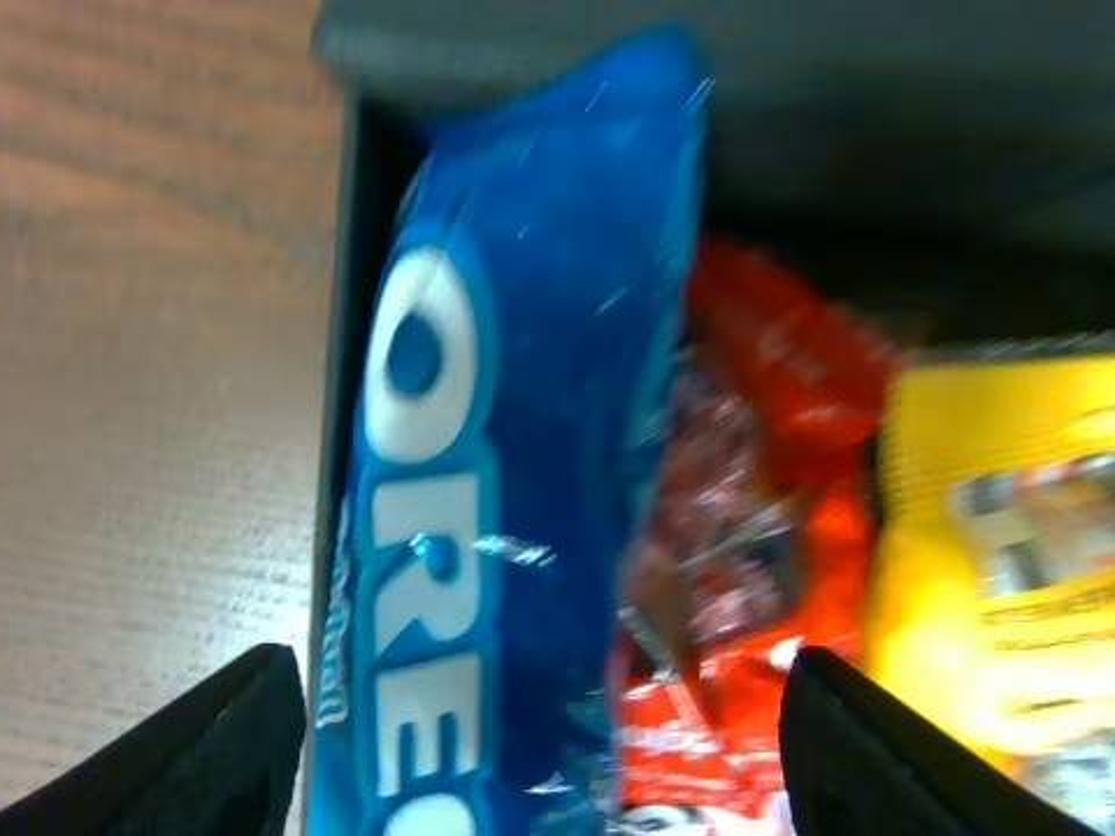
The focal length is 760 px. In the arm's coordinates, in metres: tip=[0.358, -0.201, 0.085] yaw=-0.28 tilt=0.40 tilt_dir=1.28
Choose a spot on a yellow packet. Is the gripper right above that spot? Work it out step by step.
Yellow packet: pixel (1074, 584)
Spot straight below the gripper: (527, 675)
Gap right in the picture ≈ 0.095 m
Gap up in the picture ≈ 0.003 m
Picture right, in the arm's axes = (cos(yaw), sin(yaw)) = (cos(-0.28), sin(-0.28)) = (0.961, -0.276)
Picture up, in the arm's axes = (-sin(yaw), cos(yaw)) = (0.276, 0.961)
Move = gap right × picture right + gap up × picture up = 0.095 × (0.961, -0.276) + 0.003 × (0.276, 0.961) = (0.092, -0.023) m
Target = tip + move = (0.358, -0.201) + (0.092, -0.023) = (0.450, -0.224) m
Distance to move = √(0.092² + (-0.023)²) = 0.095 m
Lined up (within 0.02 m)? 0.095 ≥ 0.02, so no
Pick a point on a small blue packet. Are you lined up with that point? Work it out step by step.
Small blue packet: pixel (533, 289)
Spot straight below the gripper: (527, 675)
Gap right in the picture ≈ 0.000 m
Gap up in the picture ≈ 0.051 m
Picture right, in the arm's axes = (cos(yaw), sin(yaw)) = (cos(-0.28), sin(-0.28)) = (0.961, -0.276)
Picture up, in the arm's axes = (-sin(yaw), cos(yaw)) = (0.276, 0.961)
Move = gap right × picture right + gap up × picture up = 0.000 × (0.961, -0.276) + 0.051 × (0.276, 0.961) = (0.014, 0.049) m
Target = tip + move = (0.358, -0.201) + (0.014, 0.049) = (0.372, -0.152) m
Distance to move = √(0.014² + 0.049²) = 0.051 m
Lined up (within 0.02 m)? 0.051 ≥ 0.02, so no
